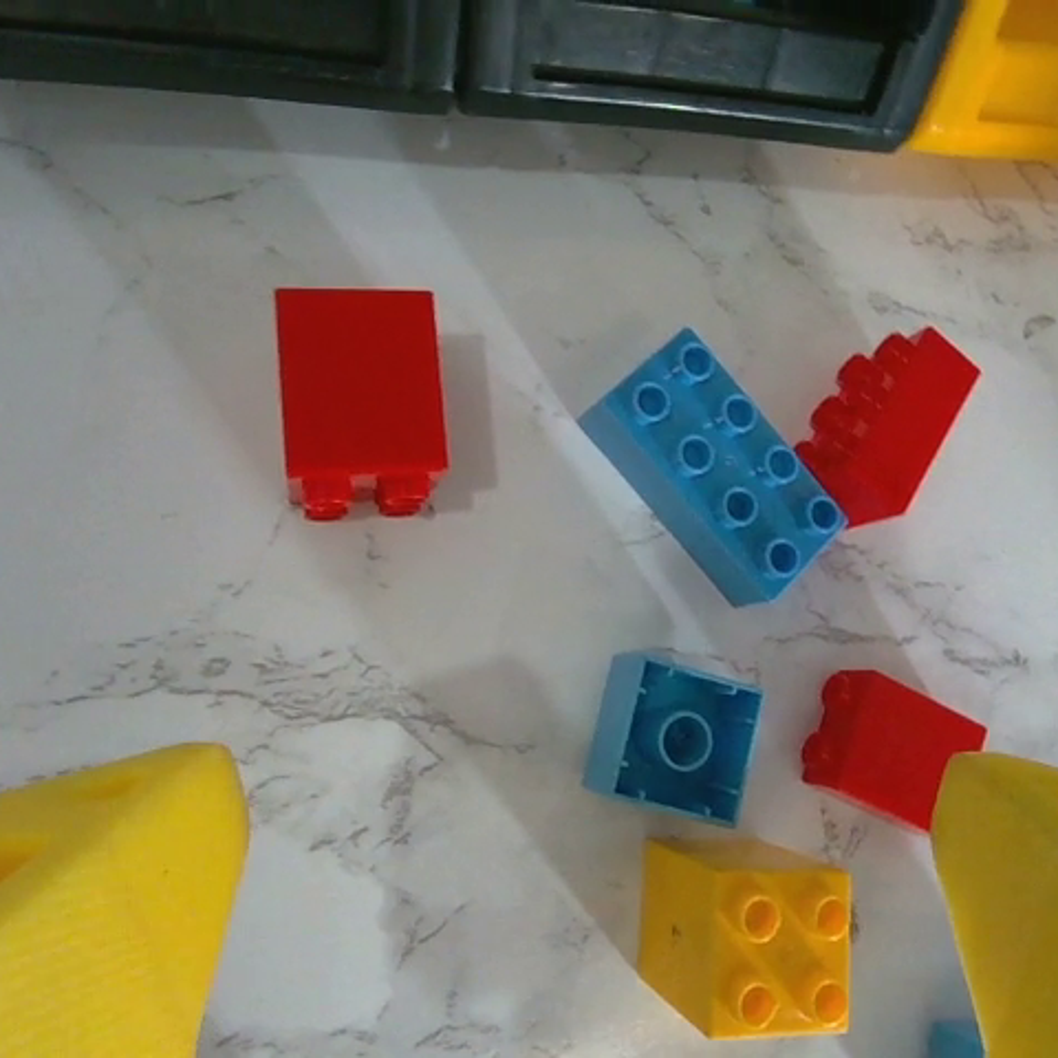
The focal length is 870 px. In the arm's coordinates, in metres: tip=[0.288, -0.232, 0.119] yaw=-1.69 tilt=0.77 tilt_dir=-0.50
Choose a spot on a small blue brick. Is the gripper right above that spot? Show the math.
Small blue brick: at (673, 739)
Where the gripper would land: (429, 735)
Error right in the image ≈ 0.054 m
Error up in the image ≈ -0.001 m
Image right, in the arm's axes = (cos(yaw), sin(yaw)) = (cos(-1.69), sin(-1.69)) = (-0.119, -0.993)
Image up, in the arm's axes = (-sin(yaw), cos(yaw)) = (0.993, -0.119)
Move = error right × image right + error up × image up = 0.054 × (-0.119, -0.993) + (-0.001) × (0.993, -0.119) = (-0.007, -0.054) m
Goal = tip + move = (0.288, -0.232) + (-0.007, -0.054) = (0.281, -0.286) m
Length of the move = √((-0.007)² + (-0.054)²) = 0.054 m
Lined up (within 0.02 m)? 0.054 ≥ 0.02, so no
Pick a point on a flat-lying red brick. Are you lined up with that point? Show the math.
Flat-lying red brick: at (360, 397)
Where the gripper would land: (429, 735)
Error right in the image ≈ -0.022 m
Error up in the image ≈ 0.067 m
Image right, in the arm's axes = (cos(yaw), sin(yaw)) = (cos(-1.69), sin(-1.69)) = (-0.119, -0.993)
Image up, in the arm's axes = (-sin(yaw), cos(yaw)) = (0.993, -0.119)
Move = error right × image right + error up × image up = -0.022 × (-0.119, -0.993) + 0.067 × (0.993, -0.119) = (0.069, 0.014) m
Goal = tip + move = (0.288, -0.232) + (0.069, 0.014) = (0.357, -0.218) m
Length of the move = √(0.069² + 0.014²) = 0.070 m
Lined up (within 0.02 m)? 0.070 ≥ 0.02, so no
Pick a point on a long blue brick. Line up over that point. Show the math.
Long blue brick: at (717, 463)
Where the gripper would land: (429, 735)
Error right in the image ≈ 0.063 m
Error up in the image ≈ 0.064 m
Image right, in the arm's axes = (cos(yaw), sin(yaw)) = (cos(-1.69), sin(-1.69)) = (-0.119, -0.993)
Image up, in the arm's axes = (-sin(yaw), cos(yaw)) = (0.993, -0.119)
Move = error right × image right + error up × image up = 0.063 × (-0.119, -0.993) + 0.064 × (0.993, -0.119) = (0.056, -0.070) m
Goal = tip + move = (0.288, -0.232) + (0.056, -0.070) = (0.344, -0.302) m
Length of the move = √(0.056² + (-0.070)²) = 0.090 m
Lined up already (within 0.02 m)? 0.090 ≥ 0.02, so no
